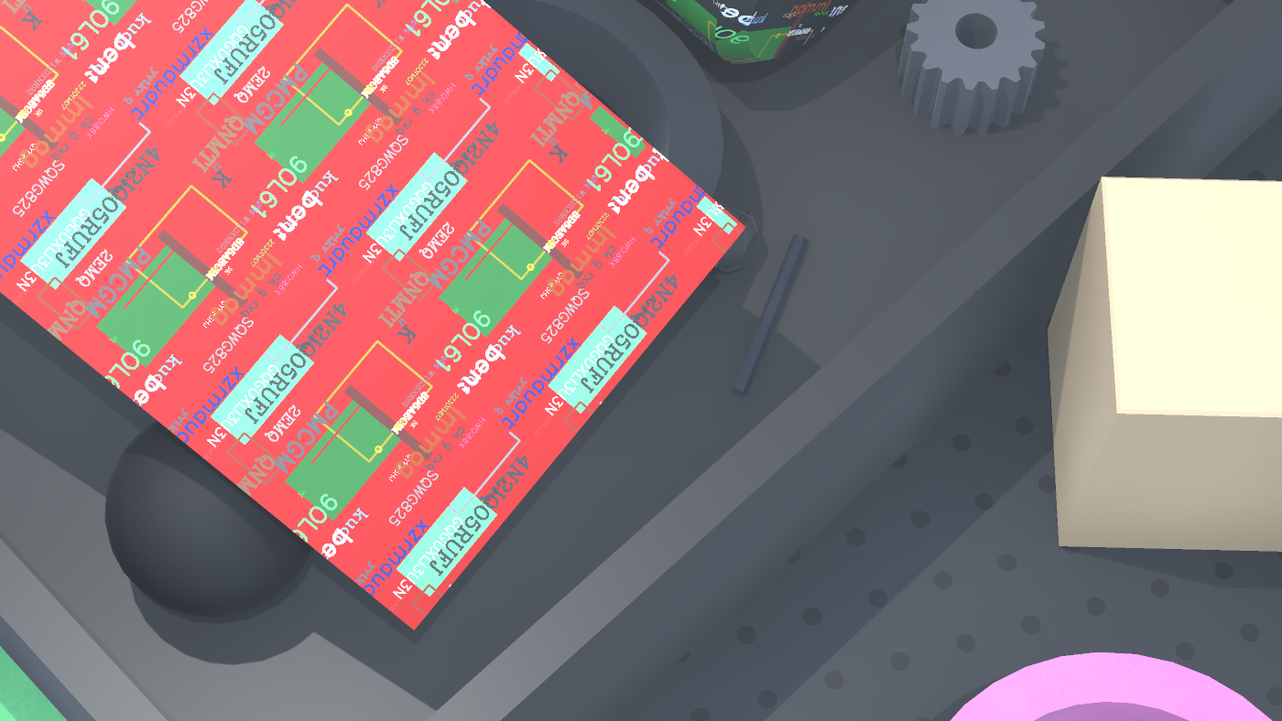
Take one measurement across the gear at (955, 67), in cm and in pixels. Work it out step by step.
Actual size ≈ 3.8 cm
Edge pixels: (898, 67), (1037, 67)
Apparent size = 1037 - 898 = 139 px
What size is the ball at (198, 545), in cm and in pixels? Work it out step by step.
Actual size ≈ 4.8 cm
Edge pixels: (111, 475), (267, 602)
Apparent size = sqrt((267 - 111)^2 + (602 - 475)^2) = 201 px
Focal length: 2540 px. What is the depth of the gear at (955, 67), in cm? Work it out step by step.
Depth = focal length * actual size / apparent size = 2540 * 3.8 / 139 = 69.4 cm
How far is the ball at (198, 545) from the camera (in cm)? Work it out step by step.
Depth = focal length * actual size / apparent size = 2540 * 4.8 / 201 = 60.7 cm
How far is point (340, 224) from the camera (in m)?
0.587
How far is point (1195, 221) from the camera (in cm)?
59.9
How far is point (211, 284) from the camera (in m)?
0.582
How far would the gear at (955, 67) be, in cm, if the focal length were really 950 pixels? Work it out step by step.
Depth = focal length * actual size / apparent size = 950 * 3.8 / 139 = 26.0 cm
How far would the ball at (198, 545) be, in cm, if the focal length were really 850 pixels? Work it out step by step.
Depth = focal length * actual size / apparent size = 850 * 4.8 / 201 = 20.3 cm
